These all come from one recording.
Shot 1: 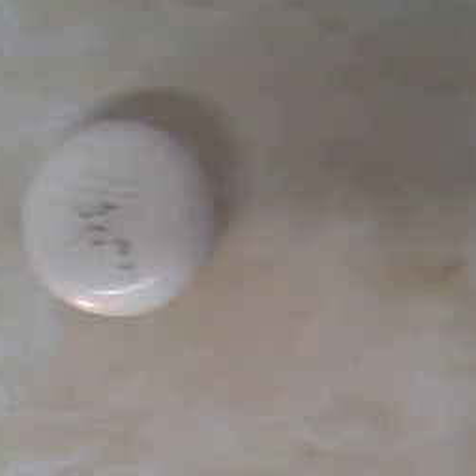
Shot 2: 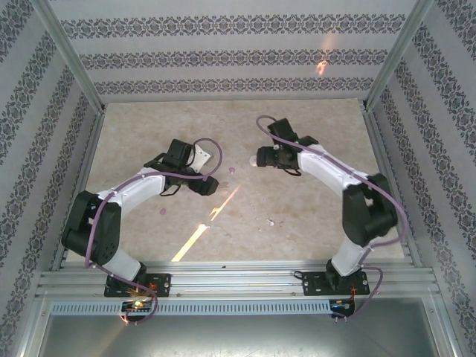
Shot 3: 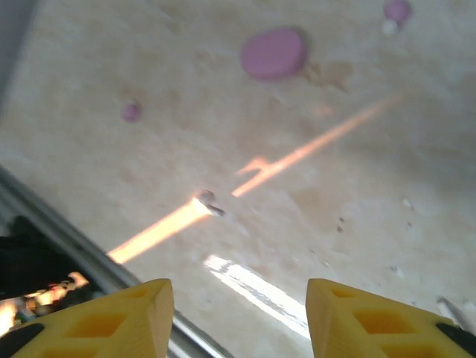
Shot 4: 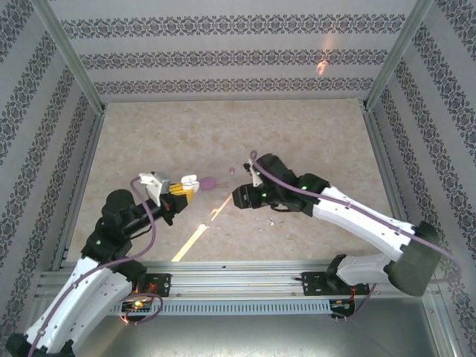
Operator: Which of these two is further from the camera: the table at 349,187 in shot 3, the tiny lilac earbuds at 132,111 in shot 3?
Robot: tiny lilac earbuds
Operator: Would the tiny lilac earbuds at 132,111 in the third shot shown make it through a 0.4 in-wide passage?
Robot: no
